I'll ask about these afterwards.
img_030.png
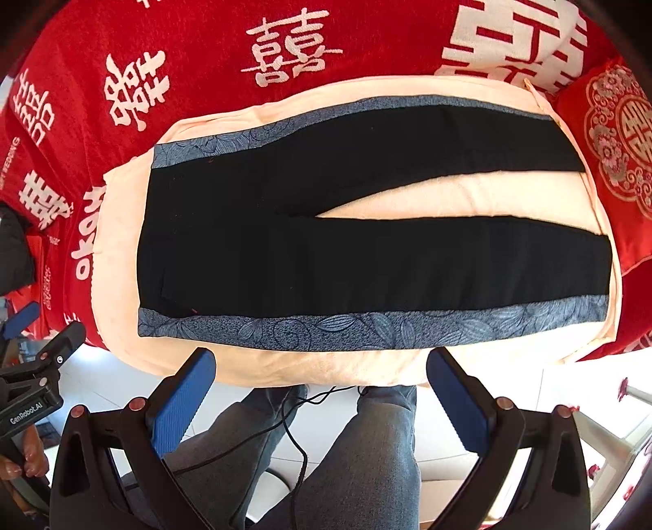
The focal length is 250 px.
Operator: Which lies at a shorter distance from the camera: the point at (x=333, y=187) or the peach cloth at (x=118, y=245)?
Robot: the point at (x=333, y=187)
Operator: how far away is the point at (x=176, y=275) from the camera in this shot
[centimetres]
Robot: ~36.1 cm
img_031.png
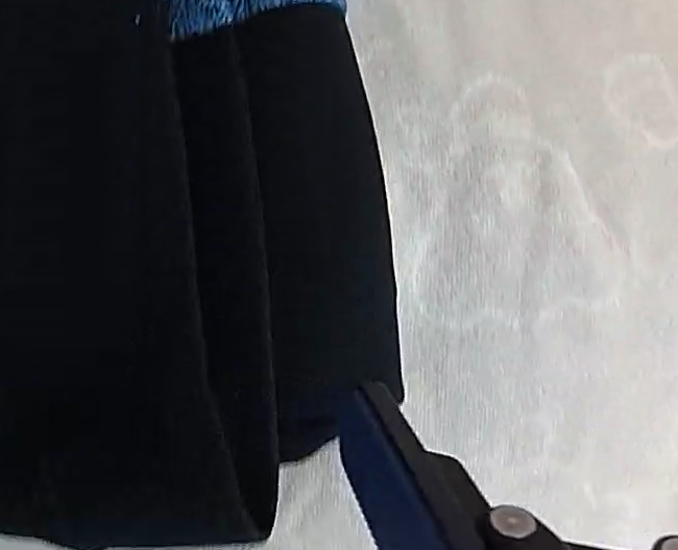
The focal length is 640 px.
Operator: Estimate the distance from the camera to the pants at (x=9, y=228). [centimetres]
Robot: ~14.4 cm
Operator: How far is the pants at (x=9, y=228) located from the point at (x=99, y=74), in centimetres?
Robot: ~4.5 cm
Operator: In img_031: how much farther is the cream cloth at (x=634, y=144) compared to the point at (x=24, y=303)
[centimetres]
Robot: ~6.0 cm
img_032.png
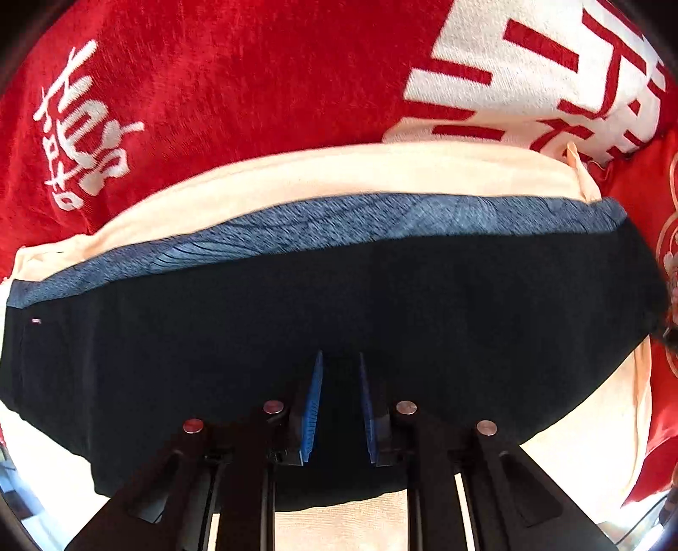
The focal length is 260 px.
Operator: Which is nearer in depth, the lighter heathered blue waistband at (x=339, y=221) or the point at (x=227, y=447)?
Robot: the point at (x=227, y=447)
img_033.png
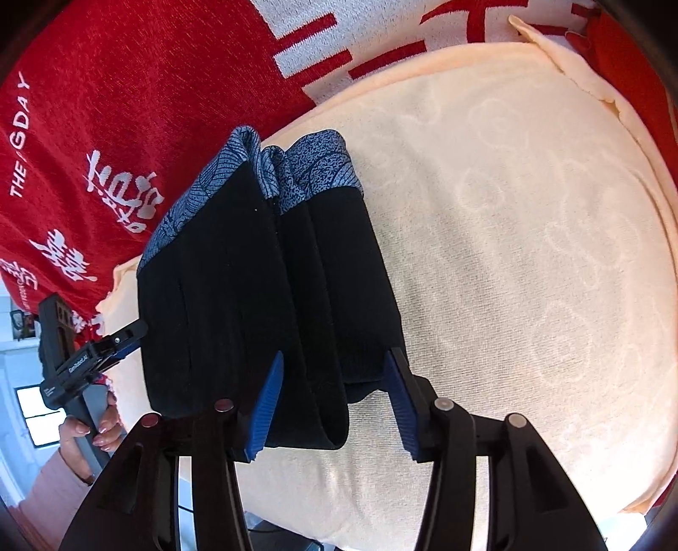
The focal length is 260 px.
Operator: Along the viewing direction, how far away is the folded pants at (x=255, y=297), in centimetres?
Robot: ~14.2 cm
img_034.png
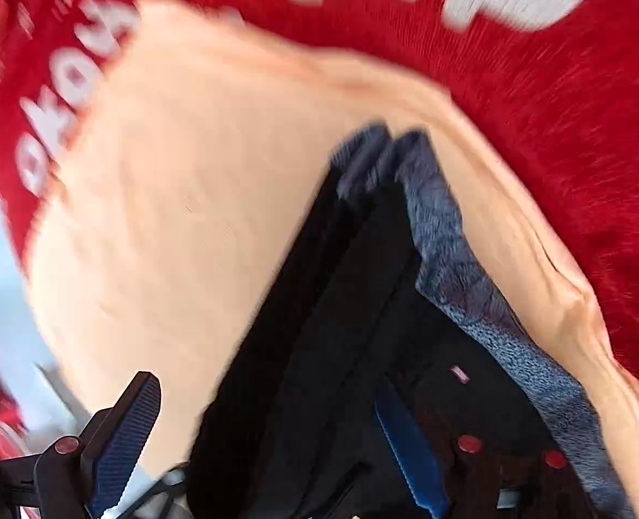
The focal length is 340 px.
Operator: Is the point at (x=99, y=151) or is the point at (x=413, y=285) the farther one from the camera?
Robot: the point at (x=99, y=151)
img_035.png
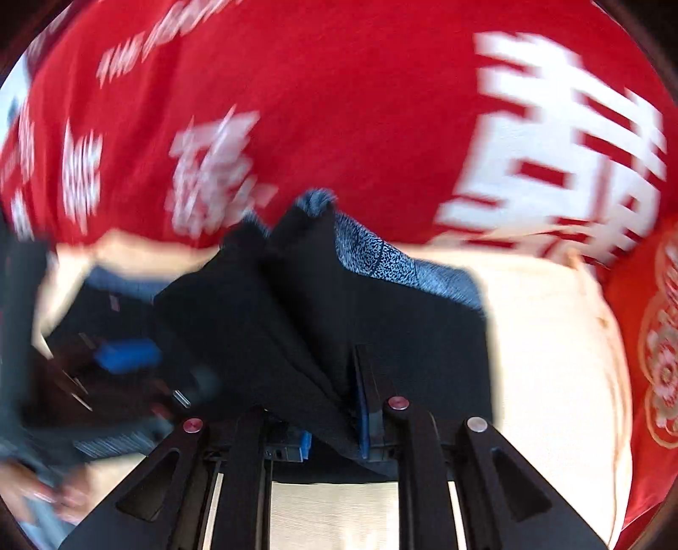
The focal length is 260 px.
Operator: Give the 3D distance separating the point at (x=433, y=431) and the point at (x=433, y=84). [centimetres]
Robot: ~25.5 cm
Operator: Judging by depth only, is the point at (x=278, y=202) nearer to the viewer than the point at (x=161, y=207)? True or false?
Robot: true
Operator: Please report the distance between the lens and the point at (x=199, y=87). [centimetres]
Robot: ~20.4 cm
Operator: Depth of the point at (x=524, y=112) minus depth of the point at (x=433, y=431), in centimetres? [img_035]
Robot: ~9.2 cm
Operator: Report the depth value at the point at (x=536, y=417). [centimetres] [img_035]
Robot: ~17.2 cm
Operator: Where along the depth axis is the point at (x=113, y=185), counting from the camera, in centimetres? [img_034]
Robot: ~26.7 cm
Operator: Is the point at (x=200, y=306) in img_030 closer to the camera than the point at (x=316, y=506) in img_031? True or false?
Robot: false
